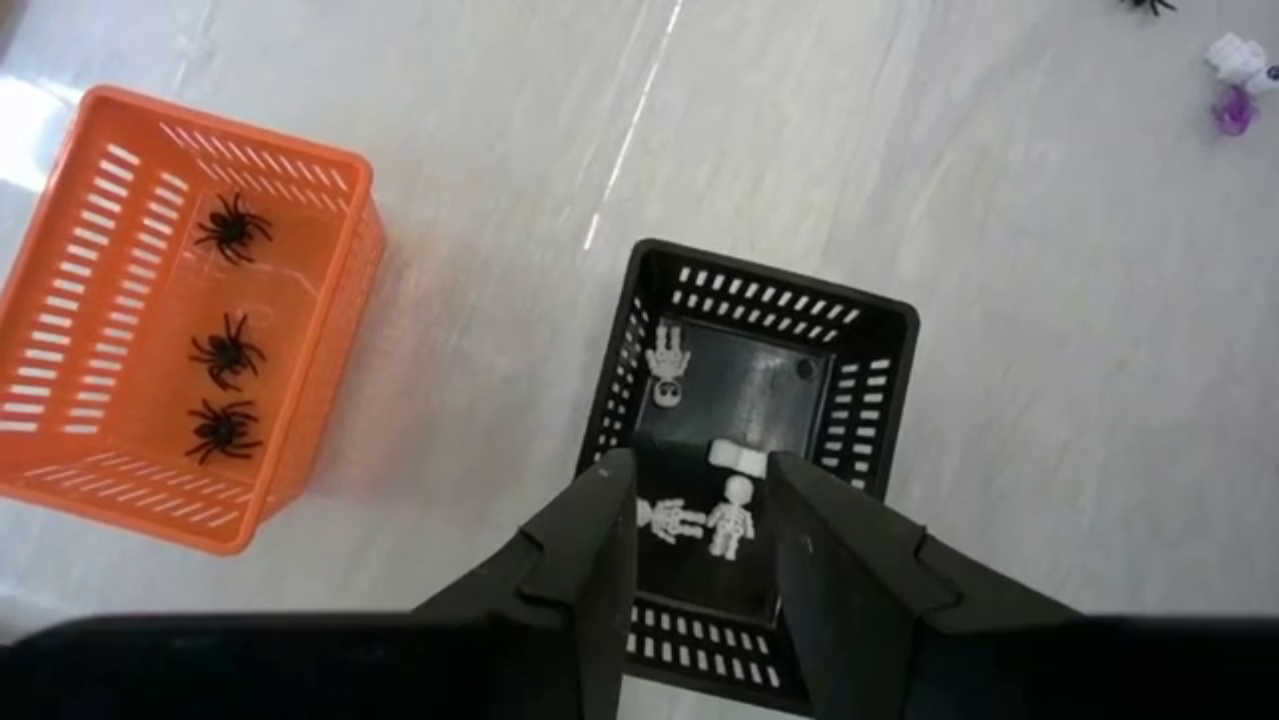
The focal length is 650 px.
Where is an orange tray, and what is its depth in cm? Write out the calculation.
Location: (120, 499)
Endpoints: (123, 526), (234, 121)
Size in the image = √((234 - 123)² + (526 - 121)²) = 420 px
Actual size ≈ 15.1 cm
Distance = focal length × actual size / size in the image = 650 × 15.1 / 420 = 23.4 cm
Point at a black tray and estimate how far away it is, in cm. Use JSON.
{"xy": [876, 409], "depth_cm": 24.9}
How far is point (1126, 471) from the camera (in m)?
0.294
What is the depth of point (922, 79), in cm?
31.0
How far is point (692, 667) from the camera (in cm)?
23.2
